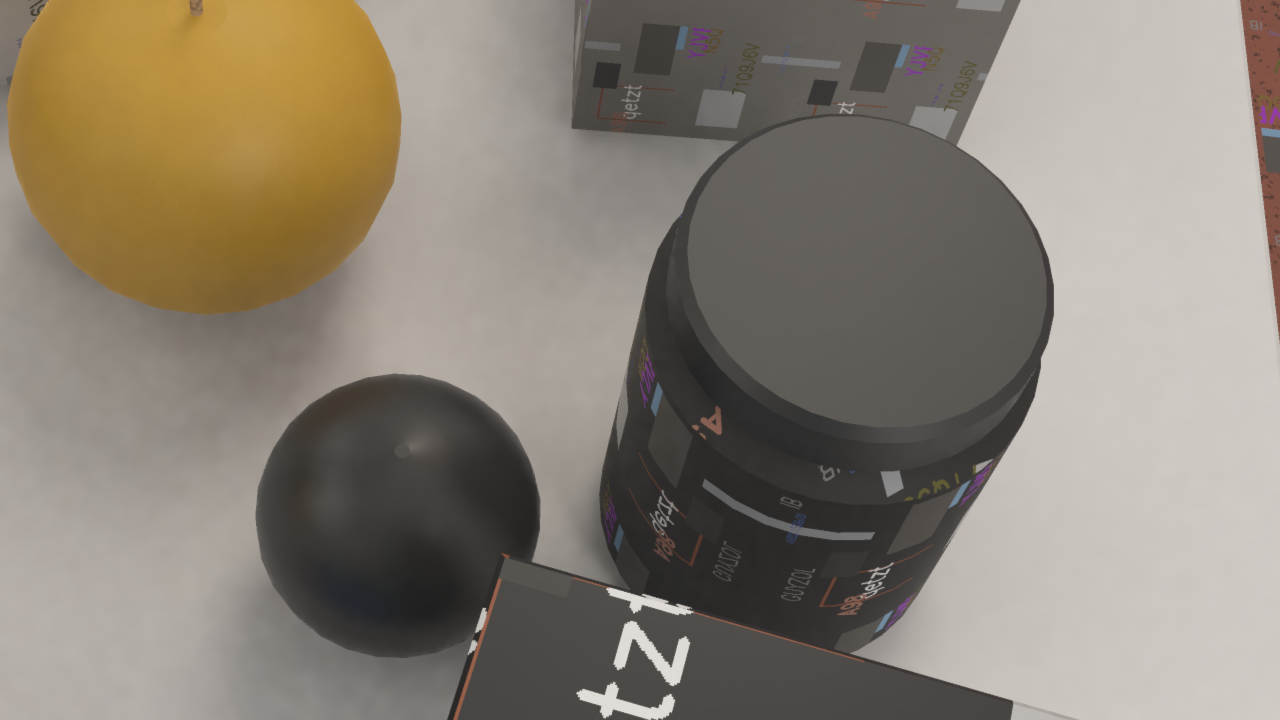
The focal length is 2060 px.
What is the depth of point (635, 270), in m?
0.48
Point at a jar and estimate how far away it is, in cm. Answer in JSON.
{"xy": [823, 377], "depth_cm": 35.1}
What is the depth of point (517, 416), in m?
0.46
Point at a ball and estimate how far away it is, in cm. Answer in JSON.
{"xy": [394, 513], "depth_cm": 38.5}
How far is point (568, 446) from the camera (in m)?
0.46
